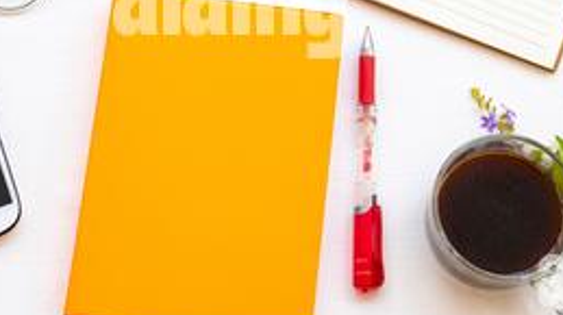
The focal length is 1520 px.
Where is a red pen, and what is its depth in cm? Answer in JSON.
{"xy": [366, 181], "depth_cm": 89.0}
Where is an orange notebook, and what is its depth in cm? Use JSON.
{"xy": [205, 164], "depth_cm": 88.4}
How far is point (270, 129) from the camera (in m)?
0.889
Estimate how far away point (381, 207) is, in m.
0.889
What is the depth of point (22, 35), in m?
0.909
